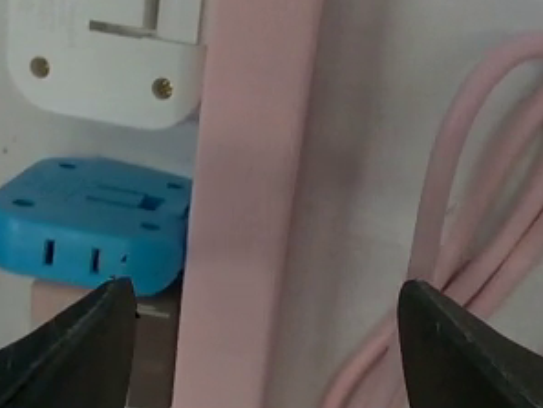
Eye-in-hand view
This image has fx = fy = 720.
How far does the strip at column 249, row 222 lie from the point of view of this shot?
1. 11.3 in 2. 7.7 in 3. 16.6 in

2. 7.7 in

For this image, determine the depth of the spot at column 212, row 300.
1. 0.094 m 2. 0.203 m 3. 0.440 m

2. 0.203 m

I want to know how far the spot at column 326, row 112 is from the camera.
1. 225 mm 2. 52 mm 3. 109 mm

1. 225 mm

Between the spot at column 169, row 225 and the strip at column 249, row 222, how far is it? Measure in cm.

2.3 cm

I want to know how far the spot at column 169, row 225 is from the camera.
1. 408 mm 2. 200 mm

2. 200 mm

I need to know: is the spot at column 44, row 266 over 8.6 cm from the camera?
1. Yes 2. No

1. Yes

